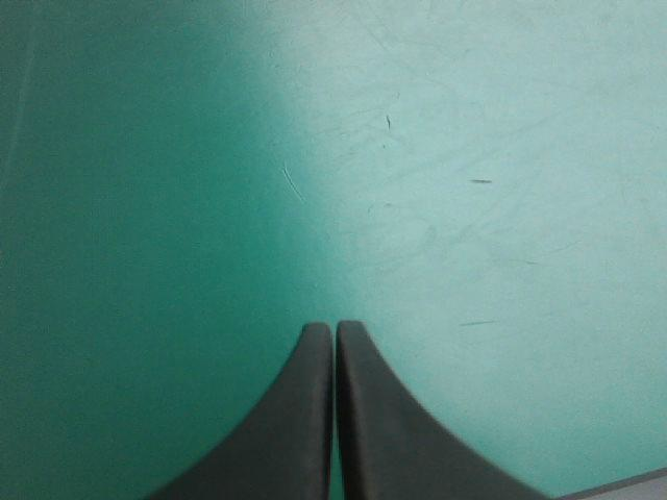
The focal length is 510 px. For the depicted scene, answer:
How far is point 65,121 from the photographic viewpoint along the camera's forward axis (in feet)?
0.84

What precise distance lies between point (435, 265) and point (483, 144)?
2.37 inches

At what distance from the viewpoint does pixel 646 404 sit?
197mm

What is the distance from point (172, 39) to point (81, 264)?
0.397 ft

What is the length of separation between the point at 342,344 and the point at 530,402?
5.21 inches

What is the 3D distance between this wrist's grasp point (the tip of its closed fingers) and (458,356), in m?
0.10

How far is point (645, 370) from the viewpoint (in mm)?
200

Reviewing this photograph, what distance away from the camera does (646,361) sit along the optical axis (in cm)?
20.1

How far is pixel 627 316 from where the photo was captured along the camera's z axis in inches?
8.12

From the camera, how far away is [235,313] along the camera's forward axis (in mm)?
222

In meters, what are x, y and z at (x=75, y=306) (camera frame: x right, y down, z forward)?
(-0.112, 0.037, 0.230)

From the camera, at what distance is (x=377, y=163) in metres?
0.23

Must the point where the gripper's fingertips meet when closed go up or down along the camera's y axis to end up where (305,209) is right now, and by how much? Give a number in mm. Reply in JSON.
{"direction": "up", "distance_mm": 38}

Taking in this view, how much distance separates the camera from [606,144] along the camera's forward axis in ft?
0.74

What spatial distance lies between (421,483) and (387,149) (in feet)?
0.62

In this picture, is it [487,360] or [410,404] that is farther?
[487,360]

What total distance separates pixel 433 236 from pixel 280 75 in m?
0.11

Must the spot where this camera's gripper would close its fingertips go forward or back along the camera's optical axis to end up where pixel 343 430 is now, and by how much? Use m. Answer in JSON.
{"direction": "back", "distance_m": 0.024}

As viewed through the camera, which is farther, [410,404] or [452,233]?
[452,233]

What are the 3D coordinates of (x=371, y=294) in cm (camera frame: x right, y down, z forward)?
(1.8, 3.0, 21.9)

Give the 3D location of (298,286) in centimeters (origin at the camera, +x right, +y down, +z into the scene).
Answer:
(-1.3, 2.7, 22.3)

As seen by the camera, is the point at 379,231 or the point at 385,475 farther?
the point at 379,231

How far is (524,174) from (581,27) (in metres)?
0.08

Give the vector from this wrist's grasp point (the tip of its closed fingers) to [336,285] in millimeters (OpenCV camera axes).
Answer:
(1, -5, 101)

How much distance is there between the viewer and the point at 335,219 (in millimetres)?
230
